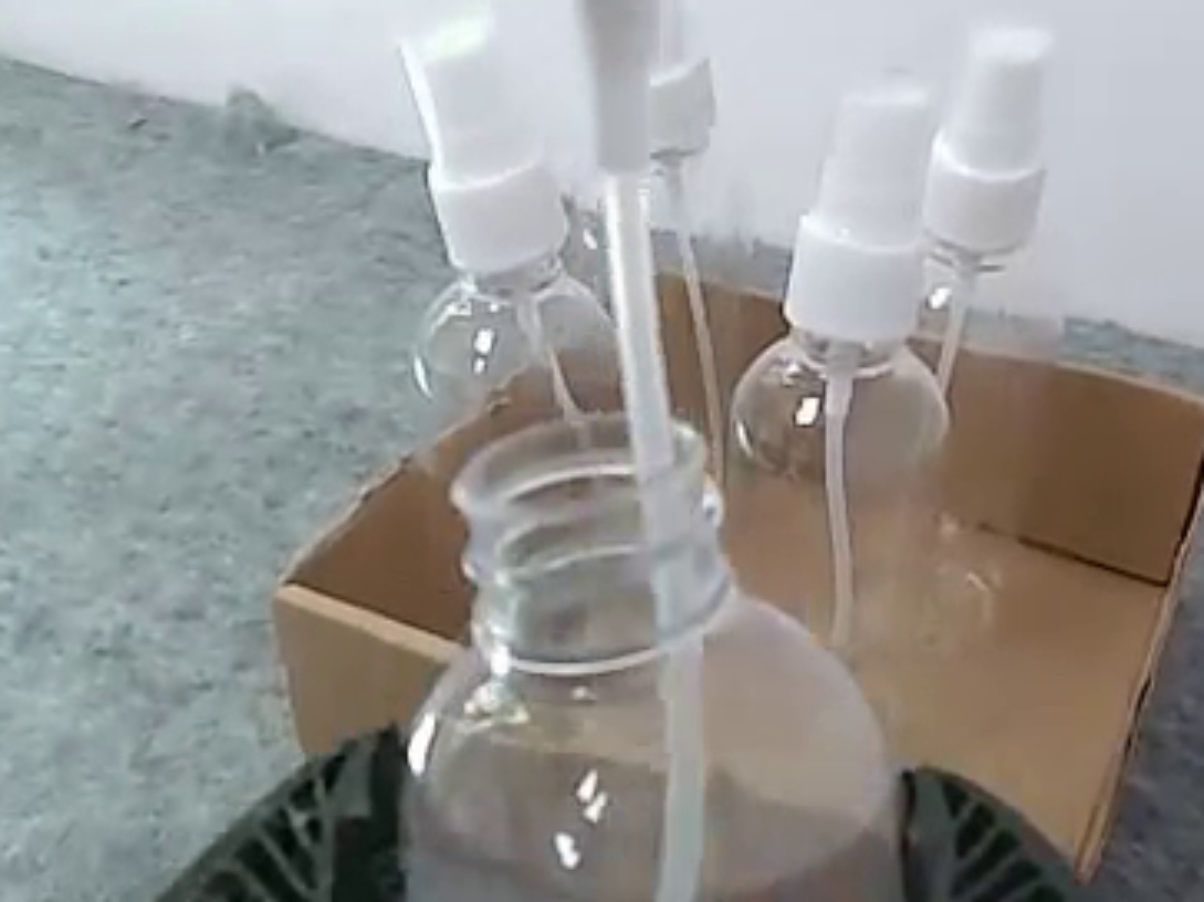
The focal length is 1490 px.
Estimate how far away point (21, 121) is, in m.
0.611
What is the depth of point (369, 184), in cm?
57.7
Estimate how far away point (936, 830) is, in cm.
11.8
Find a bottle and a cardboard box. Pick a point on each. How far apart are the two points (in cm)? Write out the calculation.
Bottle: at (505, 804), depth: about 12.0 cm
Cardboard box: at (1082, 469), depth: about 38.6 cm
Offset in the image plane: about 12.2 cm
Depth offset = 38.6 - 12.0 = 26.6 cm
Total distance = sqrt(offset in the image plane^2 + depth offset^2) = sqrt(12.2^2 + 26.6^2) = 29.3 cm
